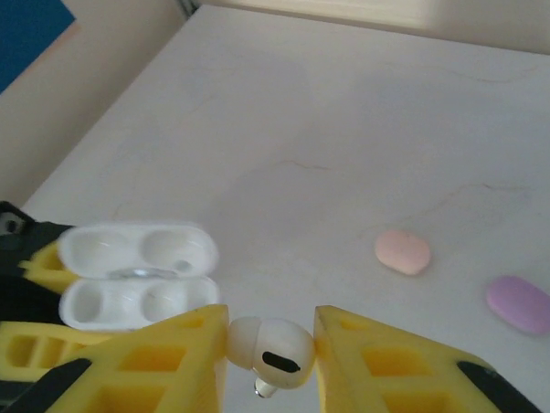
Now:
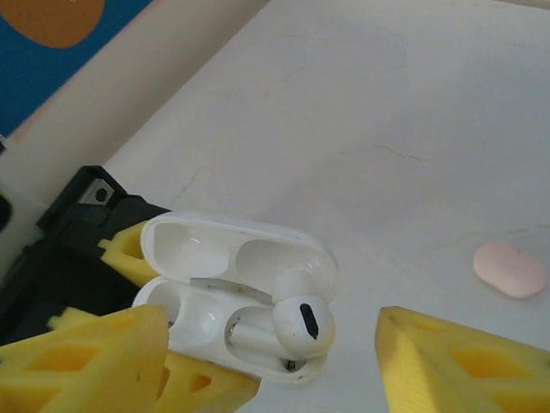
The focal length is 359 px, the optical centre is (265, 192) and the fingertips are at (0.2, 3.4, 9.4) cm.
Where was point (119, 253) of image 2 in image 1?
[39, 269]
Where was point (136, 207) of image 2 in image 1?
[47, 230]
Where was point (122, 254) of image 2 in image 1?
[43, 269]
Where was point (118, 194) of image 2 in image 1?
[28, 222]
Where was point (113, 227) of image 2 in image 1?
[29, 249]
